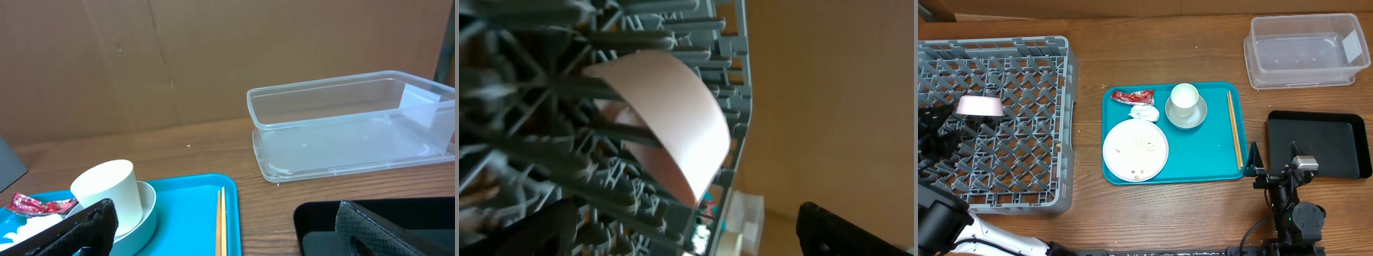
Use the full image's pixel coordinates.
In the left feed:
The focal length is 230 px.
Which side of the fingers is the black tray at x=320, y=227 on, and how far over?
(A) right 0.116 m
(B) left 0.116 m
Answer: A
I need the approach-axis distance from the fingertips to the black tray at x=320, y=227.
(A) 0.096 m
(B) 0.068 m
(C) 0.134 m
Answer: C
As the gripper's camera sees it, which way, up or down, to aim at the black tray at x=320, y=227?
(A) up
(B) down
Answer: B
